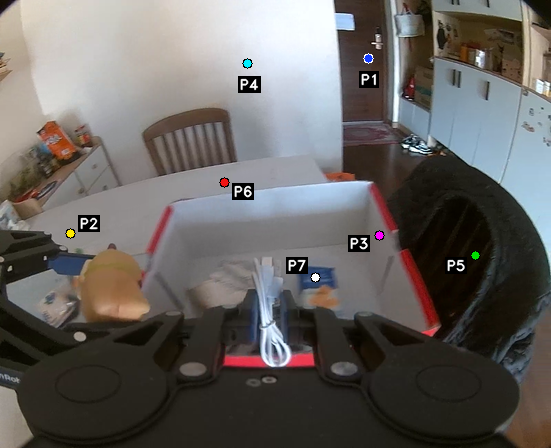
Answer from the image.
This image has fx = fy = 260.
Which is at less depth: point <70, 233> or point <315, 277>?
Point <315, 277>.
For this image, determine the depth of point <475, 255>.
458 millimeters.
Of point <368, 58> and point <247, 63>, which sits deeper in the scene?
Point <368, 58>.
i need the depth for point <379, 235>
286 millimeters.
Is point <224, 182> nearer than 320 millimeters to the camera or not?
Nope.
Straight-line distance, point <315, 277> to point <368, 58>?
2987 millimeters.
